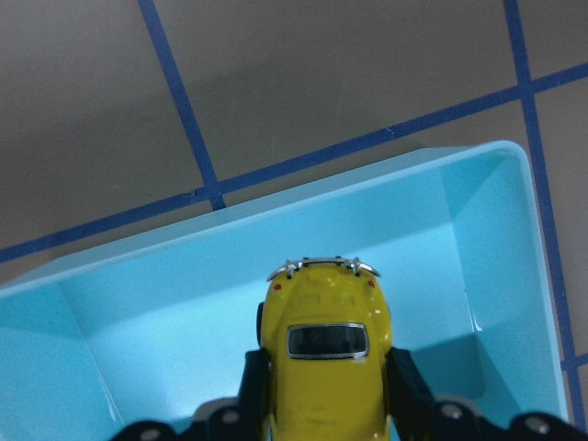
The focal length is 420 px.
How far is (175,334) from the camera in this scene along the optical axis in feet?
1.094

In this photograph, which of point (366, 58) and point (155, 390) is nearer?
point (366, 58)

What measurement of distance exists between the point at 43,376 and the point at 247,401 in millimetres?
232

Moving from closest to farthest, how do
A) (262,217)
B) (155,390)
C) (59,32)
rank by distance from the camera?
(262,217) < (59,32) < (155,390)

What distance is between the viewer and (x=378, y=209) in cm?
31.9

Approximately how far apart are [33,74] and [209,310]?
0.209 meters

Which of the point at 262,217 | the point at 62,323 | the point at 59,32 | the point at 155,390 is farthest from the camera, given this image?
the point at 155,390

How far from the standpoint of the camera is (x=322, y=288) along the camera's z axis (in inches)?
5.82

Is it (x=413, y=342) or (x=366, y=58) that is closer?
(x=366, y=58)

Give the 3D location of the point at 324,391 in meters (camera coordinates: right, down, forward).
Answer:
(0.008, 0.054, 0.132)

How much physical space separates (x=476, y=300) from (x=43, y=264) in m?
0.331

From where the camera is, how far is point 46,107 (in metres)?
0.297

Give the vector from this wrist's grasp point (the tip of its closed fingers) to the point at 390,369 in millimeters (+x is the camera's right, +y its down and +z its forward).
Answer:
(21, -7, -10)

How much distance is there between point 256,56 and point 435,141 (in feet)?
0.470

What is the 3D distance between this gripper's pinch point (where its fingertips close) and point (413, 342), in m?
0.206

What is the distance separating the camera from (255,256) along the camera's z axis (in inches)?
12.69

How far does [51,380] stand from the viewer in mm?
289

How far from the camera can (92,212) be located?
31.5 cm

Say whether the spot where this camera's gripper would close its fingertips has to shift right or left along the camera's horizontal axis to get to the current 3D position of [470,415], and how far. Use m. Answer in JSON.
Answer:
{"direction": "right", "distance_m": 0.034}

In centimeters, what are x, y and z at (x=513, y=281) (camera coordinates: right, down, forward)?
(13.3, 4.0, 26.5)

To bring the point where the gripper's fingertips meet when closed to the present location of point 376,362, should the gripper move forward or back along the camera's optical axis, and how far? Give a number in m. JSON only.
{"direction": "back", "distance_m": 0.021}

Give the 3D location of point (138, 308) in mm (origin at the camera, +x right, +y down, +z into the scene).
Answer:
(-124, 70, 327)

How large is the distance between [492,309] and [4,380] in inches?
12.57

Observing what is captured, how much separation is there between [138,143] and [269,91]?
0.333 feet

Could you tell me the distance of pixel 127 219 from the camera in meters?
0.317

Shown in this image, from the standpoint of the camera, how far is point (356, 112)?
307 mm

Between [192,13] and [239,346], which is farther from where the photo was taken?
[239,346]
